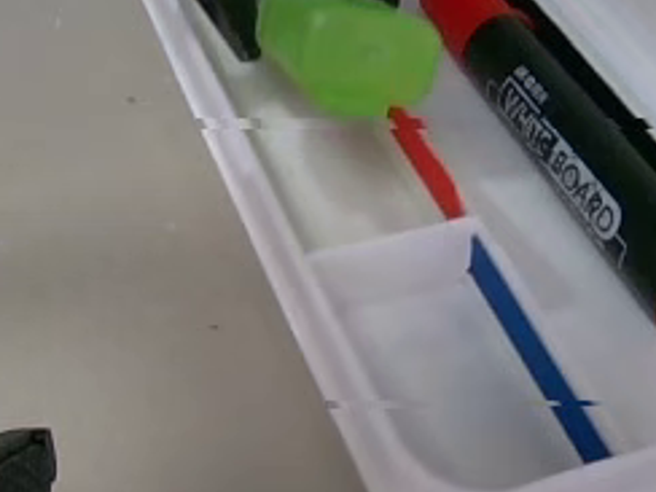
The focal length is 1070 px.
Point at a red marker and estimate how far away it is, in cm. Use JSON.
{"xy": [587, 181], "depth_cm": 23.4}
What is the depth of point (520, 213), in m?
0.24
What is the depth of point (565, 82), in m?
0.24
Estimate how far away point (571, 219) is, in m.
0.24
